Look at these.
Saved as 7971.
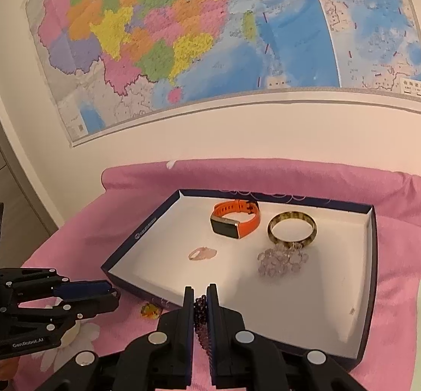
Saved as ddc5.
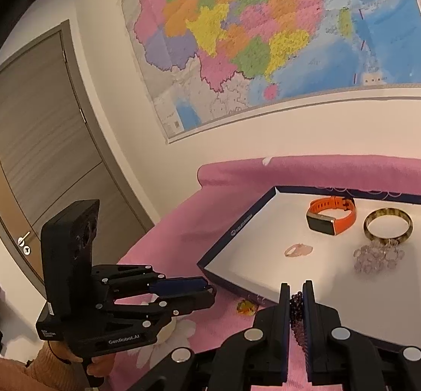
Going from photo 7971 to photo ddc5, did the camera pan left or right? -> left
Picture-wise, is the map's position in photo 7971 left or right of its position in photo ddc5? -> left
